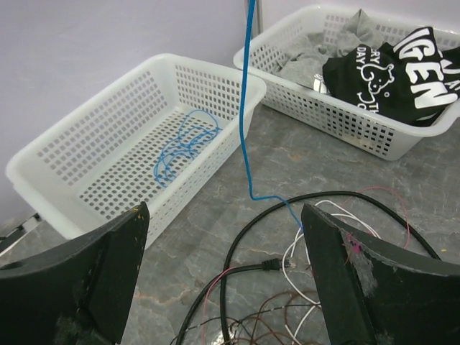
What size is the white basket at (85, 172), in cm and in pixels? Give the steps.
True size ≈ 34.9 cm
Edges: (55, 227), (217, 65)
Size in pixels = √((217 − 55)² + (227 − 65)²) = 229 px
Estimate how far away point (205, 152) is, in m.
0.364
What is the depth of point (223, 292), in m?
0.349
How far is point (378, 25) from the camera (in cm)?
51.5
